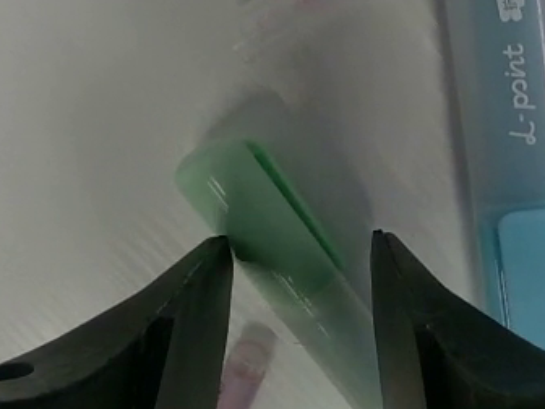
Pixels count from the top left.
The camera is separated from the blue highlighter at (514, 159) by 12.7 cm.
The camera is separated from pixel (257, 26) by 14.3 cm.
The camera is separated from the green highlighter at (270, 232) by 14.6 cm.
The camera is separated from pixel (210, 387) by 12.0 cm.
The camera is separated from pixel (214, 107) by 15.4 cm.
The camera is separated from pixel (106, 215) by 17.5 cm.
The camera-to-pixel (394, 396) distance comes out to 9.9 cm.
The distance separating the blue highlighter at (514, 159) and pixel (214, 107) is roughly 7.0 cm.
